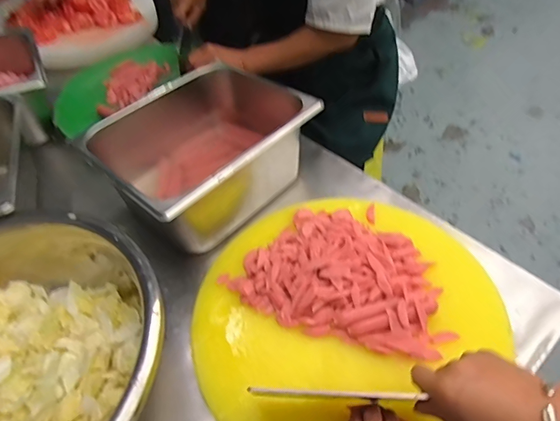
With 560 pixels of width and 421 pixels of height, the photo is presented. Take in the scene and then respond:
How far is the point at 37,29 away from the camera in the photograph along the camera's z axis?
97.6 centimetres

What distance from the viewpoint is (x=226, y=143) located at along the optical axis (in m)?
0.75

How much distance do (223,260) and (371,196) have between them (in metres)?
0.27

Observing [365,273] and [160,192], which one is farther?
[160,192]

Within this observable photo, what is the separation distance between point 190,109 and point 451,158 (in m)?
1.26

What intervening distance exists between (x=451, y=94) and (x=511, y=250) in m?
0.91

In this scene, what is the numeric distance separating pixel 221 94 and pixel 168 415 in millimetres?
543

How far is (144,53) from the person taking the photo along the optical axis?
88.7cm

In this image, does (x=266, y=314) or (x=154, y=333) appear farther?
(x=266, y=314)

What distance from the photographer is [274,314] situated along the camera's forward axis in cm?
51.4

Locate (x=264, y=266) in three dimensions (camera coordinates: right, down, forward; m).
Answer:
(-0.021, 0.076, 0.538)

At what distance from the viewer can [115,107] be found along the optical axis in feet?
2.60

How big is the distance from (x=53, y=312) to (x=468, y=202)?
141.1cm

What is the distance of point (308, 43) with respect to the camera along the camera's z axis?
2.685 feet

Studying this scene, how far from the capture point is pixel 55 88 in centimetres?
91.4

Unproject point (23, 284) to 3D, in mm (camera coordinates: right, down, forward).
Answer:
(-350, 101, 545)

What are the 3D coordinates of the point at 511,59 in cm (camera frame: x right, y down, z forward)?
(121.6, -79.2, 208.8)

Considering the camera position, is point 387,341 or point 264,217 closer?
point 387,341

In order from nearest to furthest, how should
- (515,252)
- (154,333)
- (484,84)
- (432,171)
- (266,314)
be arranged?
(154,333)
(266,314)
(515,252)
(432,171)
(484,84)

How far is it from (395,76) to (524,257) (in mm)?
820

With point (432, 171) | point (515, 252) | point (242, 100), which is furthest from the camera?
point (432, 171)

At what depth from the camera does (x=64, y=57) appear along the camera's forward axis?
0.92 m

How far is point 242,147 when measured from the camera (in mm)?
735
